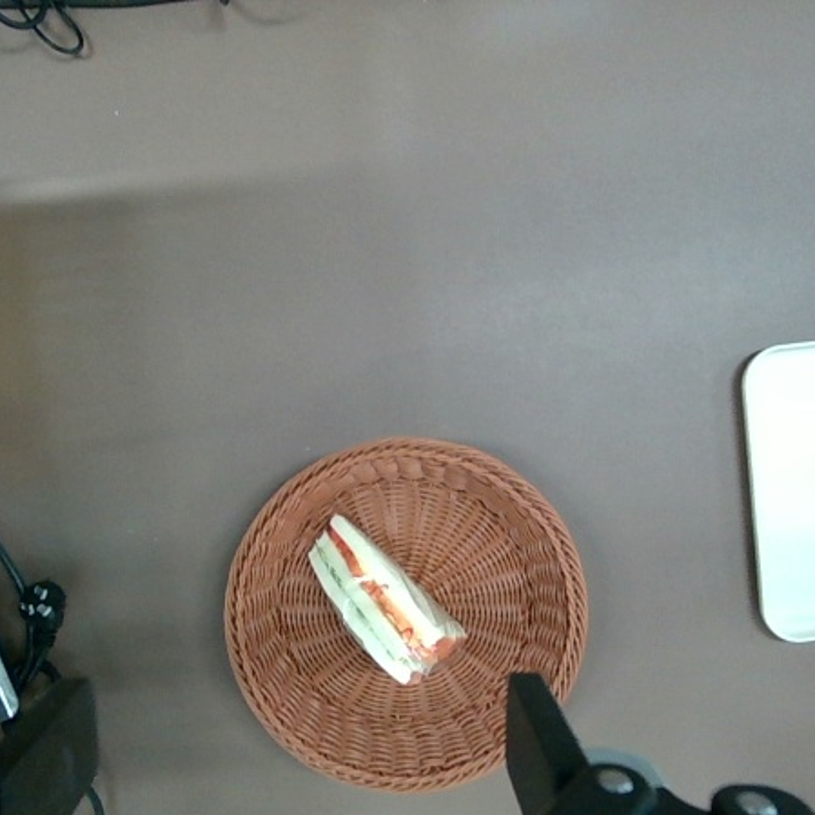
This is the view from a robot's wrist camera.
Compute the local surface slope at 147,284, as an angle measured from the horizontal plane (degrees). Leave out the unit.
0

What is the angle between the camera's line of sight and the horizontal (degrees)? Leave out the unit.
88

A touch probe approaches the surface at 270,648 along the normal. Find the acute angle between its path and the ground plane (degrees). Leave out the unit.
36

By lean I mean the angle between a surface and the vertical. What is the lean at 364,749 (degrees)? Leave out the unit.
34

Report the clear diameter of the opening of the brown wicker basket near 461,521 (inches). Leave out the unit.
11.0

